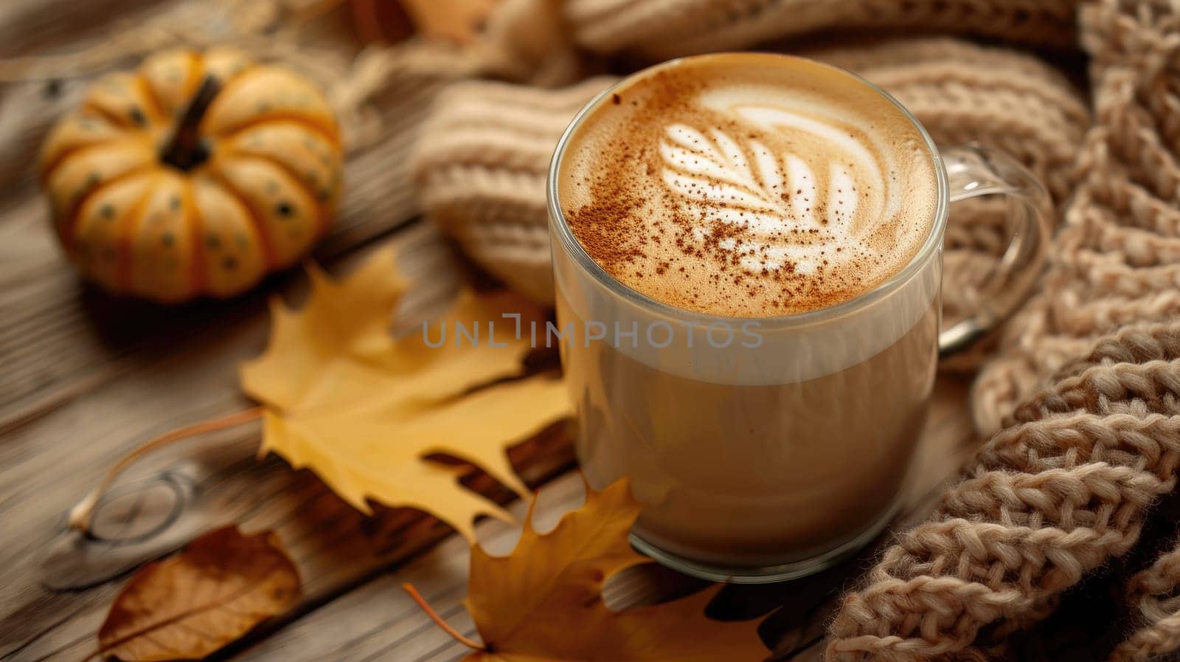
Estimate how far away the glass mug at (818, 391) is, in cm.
52.9
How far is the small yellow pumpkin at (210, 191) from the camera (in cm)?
63.0
